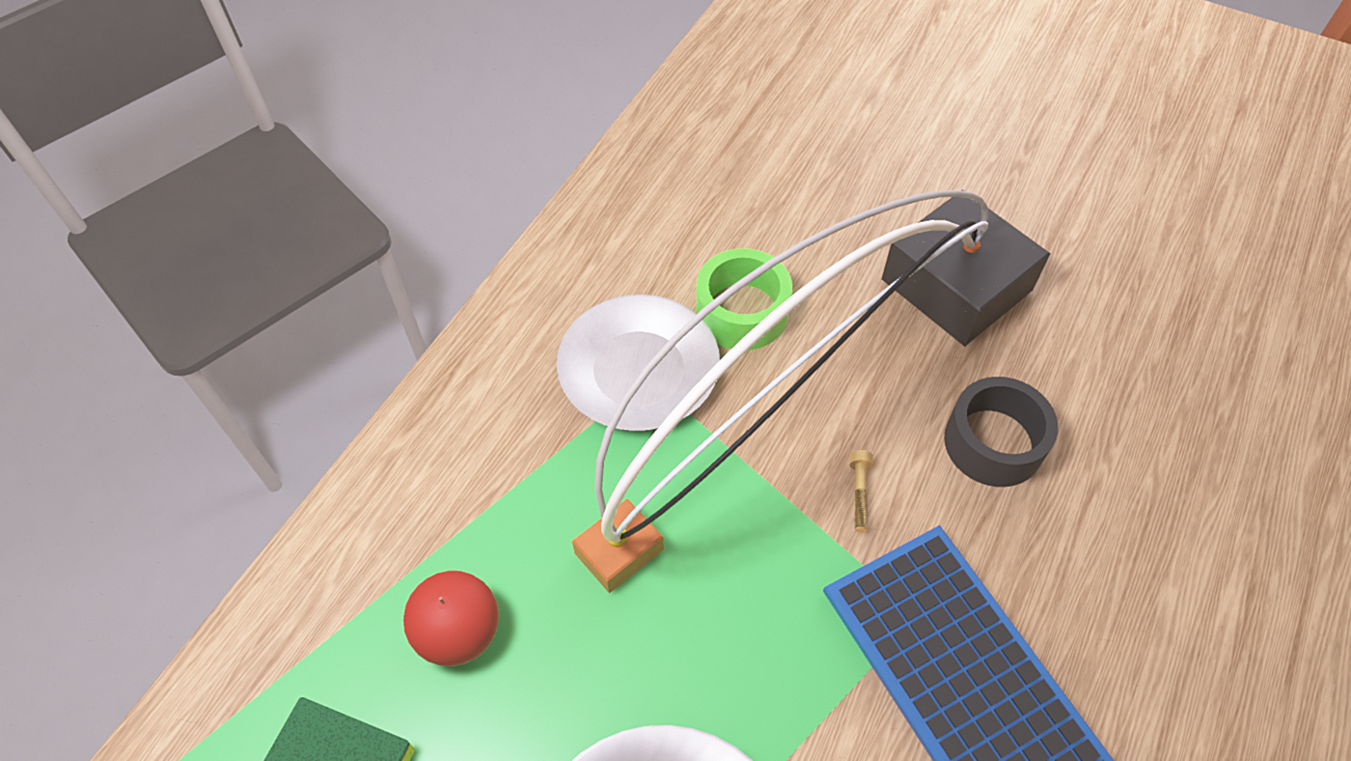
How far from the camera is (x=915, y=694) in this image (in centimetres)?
86.5

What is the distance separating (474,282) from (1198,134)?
153.7cm

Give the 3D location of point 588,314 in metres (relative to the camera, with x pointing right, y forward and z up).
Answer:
(-0.093, 1.078, 0.071)

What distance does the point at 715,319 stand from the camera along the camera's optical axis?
1.049m

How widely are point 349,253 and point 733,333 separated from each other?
3.169 feet

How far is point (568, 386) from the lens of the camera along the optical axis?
1031 mm

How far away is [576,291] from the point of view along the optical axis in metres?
1.122

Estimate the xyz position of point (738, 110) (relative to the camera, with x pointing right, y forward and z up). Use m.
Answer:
(0.080, 1.276, 0.341)

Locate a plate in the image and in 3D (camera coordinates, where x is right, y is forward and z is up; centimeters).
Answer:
[622, 352], at (-5.6, 107.1, 2.9)

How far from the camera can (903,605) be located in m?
0.907

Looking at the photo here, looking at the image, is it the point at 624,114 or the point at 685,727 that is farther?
the point at 624,114

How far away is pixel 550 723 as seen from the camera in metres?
0.869

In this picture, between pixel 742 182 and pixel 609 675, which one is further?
pixel 742 182

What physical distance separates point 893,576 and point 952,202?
16.74 inches

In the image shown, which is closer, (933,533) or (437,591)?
(437,591)

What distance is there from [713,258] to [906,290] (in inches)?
8.42

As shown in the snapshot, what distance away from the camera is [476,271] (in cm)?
232.8

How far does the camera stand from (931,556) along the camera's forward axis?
3.069 feet
